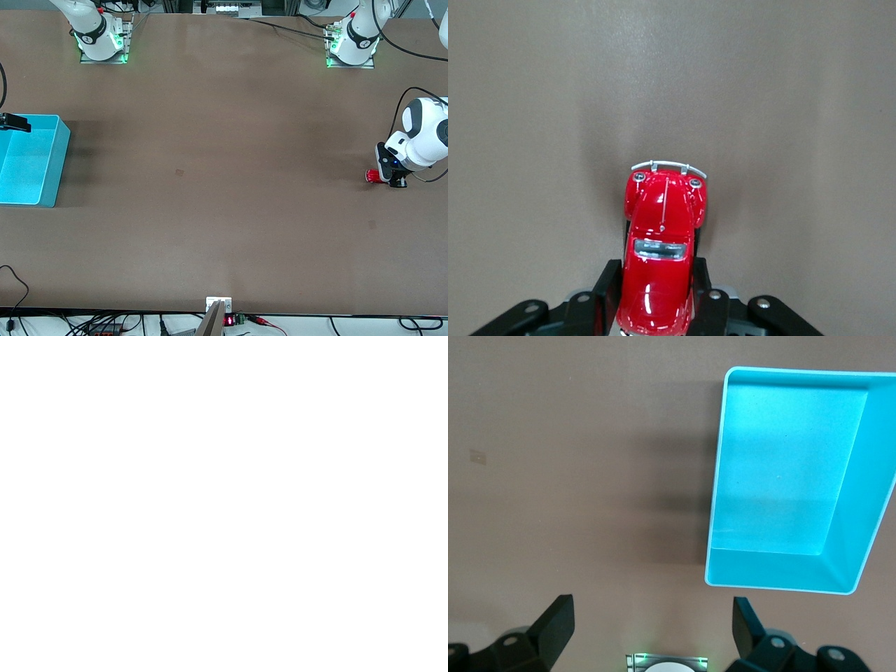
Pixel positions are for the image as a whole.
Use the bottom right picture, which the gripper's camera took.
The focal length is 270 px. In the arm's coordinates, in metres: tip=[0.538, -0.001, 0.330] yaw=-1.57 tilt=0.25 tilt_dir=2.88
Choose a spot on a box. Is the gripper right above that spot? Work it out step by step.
Box: pixel (861, 512)
Going straight down, the gripper lands at: (677, 473)
Gap right in the image ≈ 0.287 m
Gap up in the image ≈ -0.044 m
Image right, in the arm's axes = (cos(yaw), sin(yaw)) = (cos(-1.57), sin(-1.57)) = (0.001, -1.000)
Image up, in the arm's axes = (-sin(yaw), cos(yaw)) = (1.000, 0.001)
Move = gap right * image right + gap up * image up = 0.287 * (0.001, -1.000) + (-0.044) * (1.000, 0.001) = (-0.044, -0.287) m
New position = tip + move = (0.538, -0.001) + (-0.044, -0.287) = (0.494, -0.288) m
Length of the move = sqrt((-0.044)^2 + (-0.287)^2) = 0.290 m
Lined up (within 0.02 m)? 0.290 >= 0.02, so no
